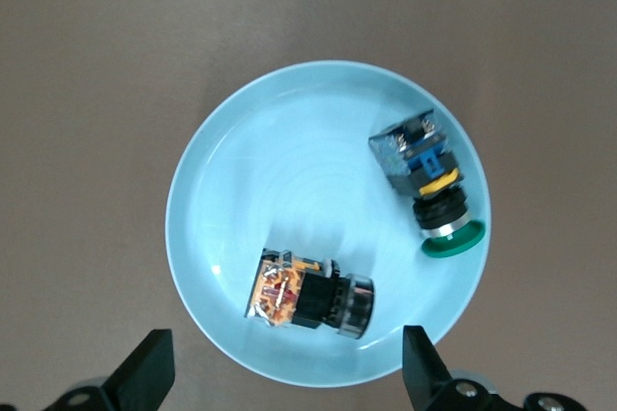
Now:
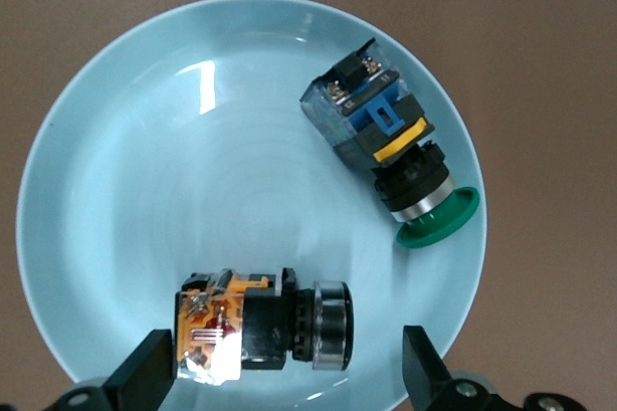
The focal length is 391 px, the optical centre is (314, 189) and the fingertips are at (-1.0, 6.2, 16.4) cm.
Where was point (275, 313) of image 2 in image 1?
[323, 289]
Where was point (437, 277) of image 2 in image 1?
[443, 283]
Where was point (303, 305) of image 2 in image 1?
[341, 288]
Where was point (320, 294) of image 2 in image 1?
[354, 284]
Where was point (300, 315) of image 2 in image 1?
[338, 294]
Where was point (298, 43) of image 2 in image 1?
[374, 96]
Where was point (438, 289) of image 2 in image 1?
[442, 291]
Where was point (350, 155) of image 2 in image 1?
[400, 184]
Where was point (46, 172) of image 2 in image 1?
[190, 164]
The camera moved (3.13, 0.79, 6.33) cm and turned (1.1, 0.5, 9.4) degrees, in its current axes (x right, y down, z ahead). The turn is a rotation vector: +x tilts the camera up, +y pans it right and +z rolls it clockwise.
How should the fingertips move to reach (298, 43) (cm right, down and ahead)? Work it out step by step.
In image 1: (374, 96)
Lens distortion: small
With the camera's turn undone = (374, 96) rotated by (-1.1, -0.5, -9.4) degrees = (355, 96)
Disparity in x = 355 - 298 = 57 px
Pixels from centre = 355 - 314 = 41 px
Depth = (focal length * move right - pixels from centre * move ahead) / disparity = (391 * 3.13 - 41 * 6.33) / 57 = (1223.83 - 259.53) / 57 = 964.3 / 57 = 16.9 cm
Right of the camera = (x - centre x) * depth / focal length = (298 - 314) * 16.9 / 391 = -0.7 cm
Down from the camera = (y - centre y) * depth / focal length = (43 - 189) * 16.9 / 391 = -6.3 cm
From the fingertips = (right, down, depth) - fingertips = (-0.7, -6.3, 16.9) - (-1.0, 6.2, 16.4) = (0.3, -12.5, 0.5) cm
Between the fingers? no
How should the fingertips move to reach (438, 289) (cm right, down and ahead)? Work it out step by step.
In image 1: (442, 291)
Lens distortion: small, but the point shifts too little to triangulate reliably
Depth by eye ≈ 17.7 cm
Right of the camera = (x - centre x) * depth / focal length = (438 - 314) * 17.7 / 391 = 5.6 cm
Down from the camera = (y - centre y) * depth / focal length = (289 - 189) * 17.7 / 391 = 4.5 cm
From the fingertips = (right, down, depth) - fingertips = (5.6, 4.5, 17.7) - (-1.0, 6.2, 16.4) = (6.6, -1.7, 1.3) cm
Between the fingers? no
